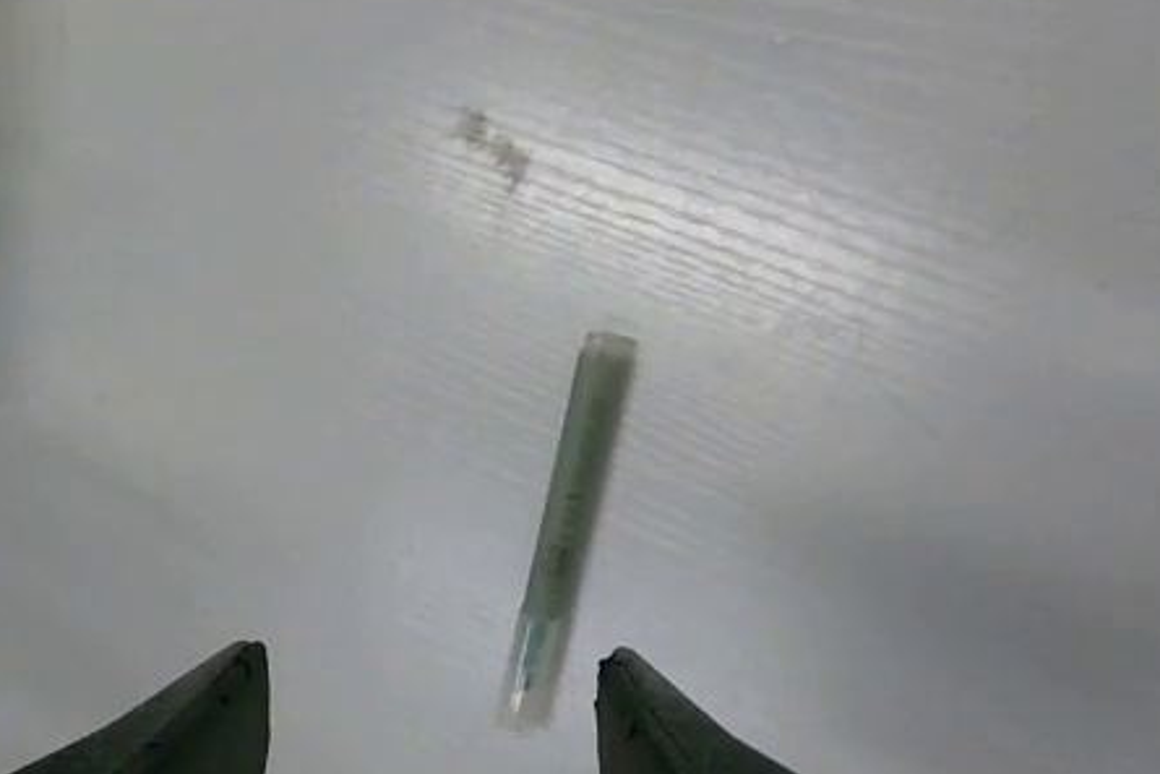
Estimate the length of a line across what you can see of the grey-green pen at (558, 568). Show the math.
Actual size ≈ 12.0 cm
Edge pixels: (522, 728), (613, 334)
Apparent size = √((613 - 522)² + (728 - 334)²) = 404 px
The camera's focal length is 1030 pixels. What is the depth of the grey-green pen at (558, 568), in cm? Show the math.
Distance = focal length · actual size / apparent size = 1030 · 12.0 / 404 = 30.6 cm
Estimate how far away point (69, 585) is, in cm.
40.9
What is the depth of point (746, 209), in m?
0.25
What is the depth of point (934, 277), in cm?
22.8
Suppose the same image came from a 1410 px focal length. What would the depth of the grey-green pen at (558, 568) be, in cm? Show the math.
Distance = focal length · actual size / apparent size = 1410 · 12.0 / 404 = 41.9 cm
